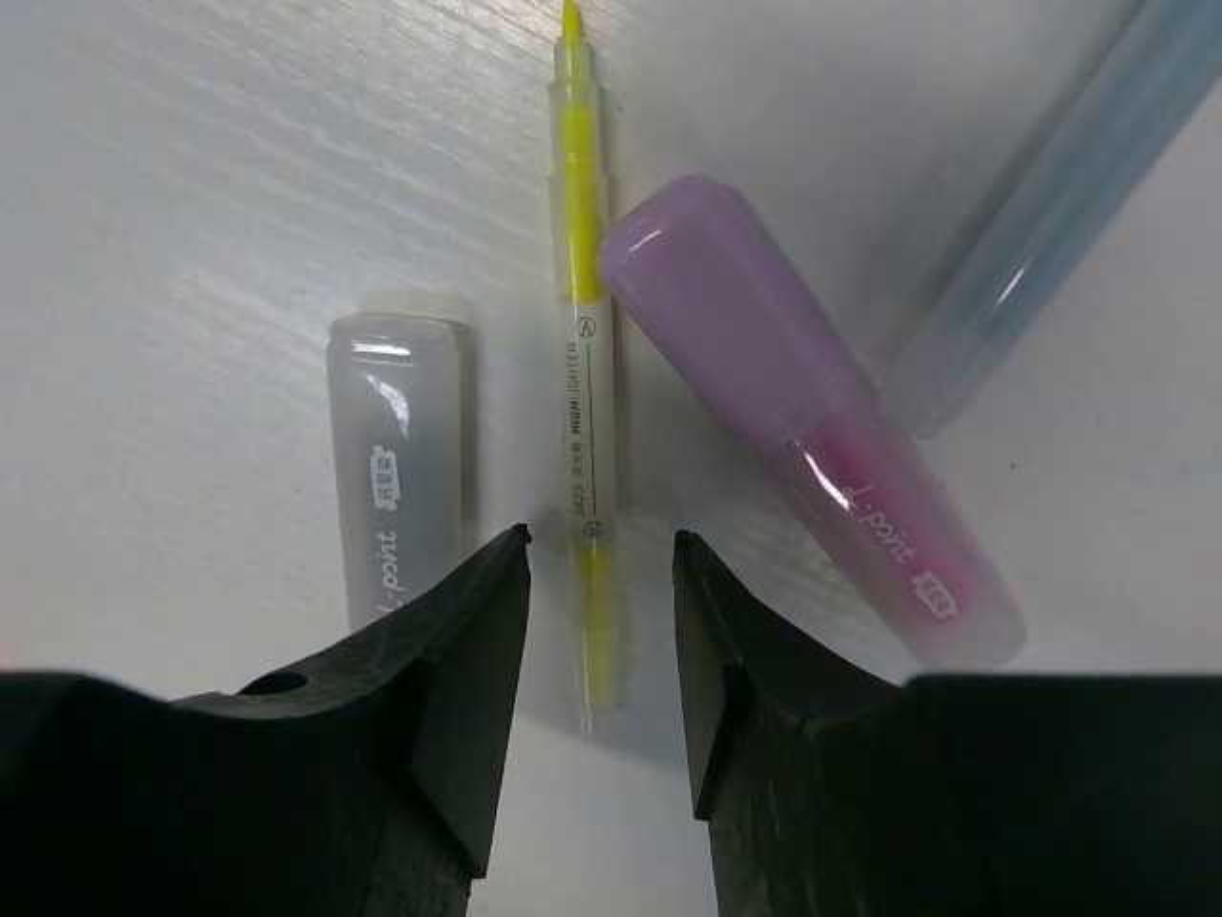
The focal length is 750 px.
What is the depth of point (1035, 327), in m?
0.14
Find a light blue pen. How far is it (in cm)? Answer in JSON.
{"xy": [1051, 213], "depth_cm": 11.6}
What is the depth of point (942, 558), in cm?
14.0
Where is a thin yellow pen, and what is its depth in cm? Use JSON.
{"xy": [583, 383], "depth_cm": 13.9}
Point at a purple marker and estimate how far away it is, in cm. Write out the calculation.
Location: (802, 430)
Endpoints: (771, 469), (875, 394)
Size in pixels = √((875 - 771)² + (469 - 394)²) = 128 px
Actual size ≈ 2.2 cm
Depth = focal length · actual size / size in pixels = 750 · 2.2 / 128 = 12.9 cm
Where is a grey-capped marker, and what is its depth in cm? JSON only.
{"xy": [396, 469], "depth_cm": 13.6}
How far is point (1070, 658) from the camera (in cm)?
16.6
